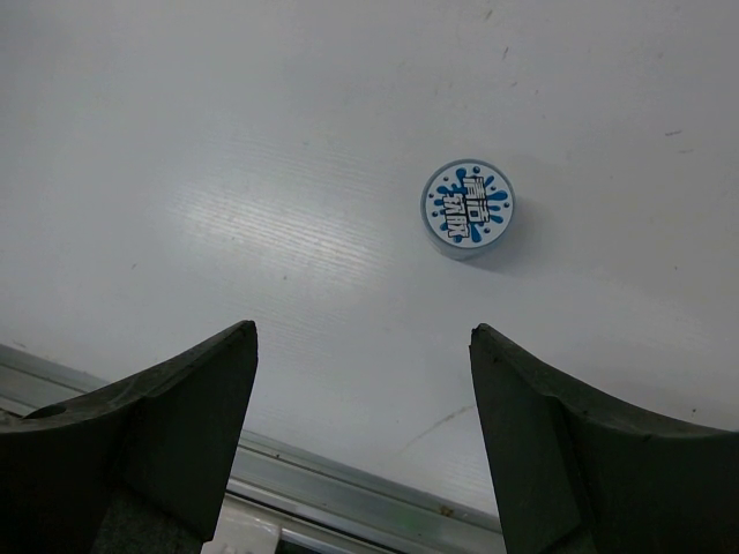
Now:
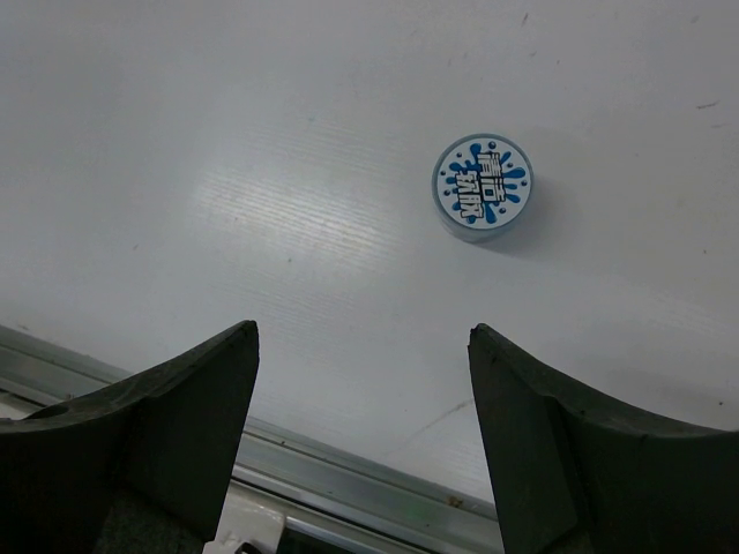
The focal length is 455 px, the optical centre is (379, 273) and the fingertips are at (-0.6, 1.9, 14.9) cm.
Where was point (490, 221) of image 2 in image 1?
[475, 240]
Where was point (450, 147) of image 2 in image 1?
[437, 171]
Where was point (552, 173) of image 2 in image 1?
[532, 195]
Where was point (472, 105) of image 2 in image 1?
[458, 131]
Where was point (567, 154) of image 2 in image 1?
[546, 177]
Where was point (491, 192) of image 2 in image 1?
[476, 213]
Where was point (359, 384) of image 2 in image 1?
[353, 397]
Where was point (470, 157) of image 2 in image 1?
[456, 181]
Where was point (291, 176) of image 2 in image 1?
[286, 197]
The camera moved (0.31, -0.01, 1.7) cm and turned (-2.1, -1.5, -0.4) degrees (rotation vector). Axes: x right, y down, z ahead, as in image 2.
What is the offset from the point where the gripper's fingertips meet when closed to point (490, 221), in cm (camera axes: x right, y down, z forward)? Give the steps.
In image 1: (475, 240)
Lens distortion: small
Without the rotation = (475, 240) rotated by (2.1, 1.5, 0.4) degrees = (488, 224)
Shift in y = 224 - 221 = 3 px, too small to triangulate
Estimated depth: about 28.3 cm
Right of the camera = (x - centre x) * depth / focal length = (490 - 379) * 28.3 / 455 = 6.9 cm
Down from the camera = (y - centre y) * depth / focal length = (221 - 273) * 28.3 / 455 = -3.2 cm
Offset = (right, down, depth) - fingertips = (6.9, -3.2, 28.3) - (-0.6, 1.9, 14.9) = (7.5, -5.1, 13.4) cm
Between the fingers? no
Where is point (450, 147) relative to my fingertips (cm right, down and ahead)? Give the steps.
In image 1: (437, 171)
Lens distortion: small
Without the rotation = (437, 171) rotated by (2.1, 1.5, 0.4) degrees = (451, 153)
Shift in y = 153 - 147 = 6 px, too small to triangulate
Estimated depth: about 28.8 cm
Right of the camera = (x - centre x) * depth / focal length = (450 - 379) * 28.8 / 455 = 4.5 cm
Down from the camera = (y - centre y) * depth / focal length = (147 - 273) * 28.8 / 455 = -8.0 cm
Offset = (right, down, depth) - fingertips = (4.5, -8.0, 28.8) - (-0.6, 1.9, 14.9) = (5.1, -9.9, 13.9) cm
Between the fingers? no
